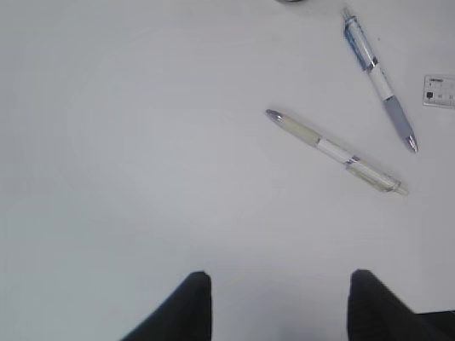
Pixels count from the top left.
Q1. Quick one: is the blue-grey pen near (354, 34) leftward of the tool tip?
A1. No

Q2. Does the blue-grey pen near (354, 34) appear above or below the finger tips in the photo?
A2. The blue-grey pen near (354, 34) appears above the finger tips in the photo.

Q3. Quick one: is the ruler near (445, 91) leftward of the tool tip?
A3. No

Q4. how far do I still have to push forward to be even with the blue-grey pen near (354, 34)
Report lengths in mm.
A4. Something like 311 mm.

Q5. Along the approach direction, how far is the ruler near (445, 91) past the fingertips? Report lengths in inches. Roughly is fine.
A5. Around 12 in to go.

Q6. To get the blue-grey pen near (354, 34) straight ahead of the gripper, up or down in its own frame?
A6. It's up.

